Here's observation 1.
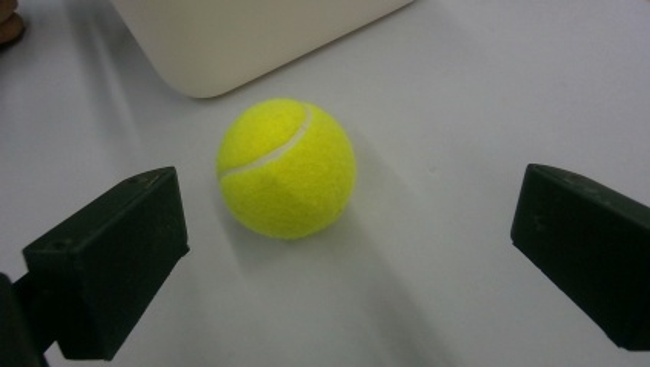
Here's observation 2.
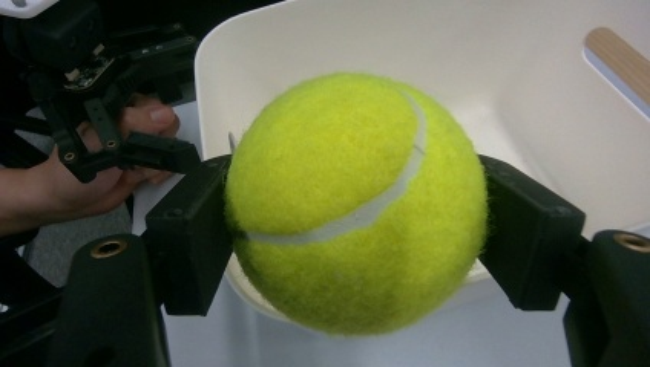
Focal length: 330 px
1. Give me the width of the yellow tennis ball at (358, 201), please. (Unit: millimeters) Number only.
64
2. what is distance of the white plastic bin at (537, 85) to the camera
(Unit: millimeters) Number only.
277
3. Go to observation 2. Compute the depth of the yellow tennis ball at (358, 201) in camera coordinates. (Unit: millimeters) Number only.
68
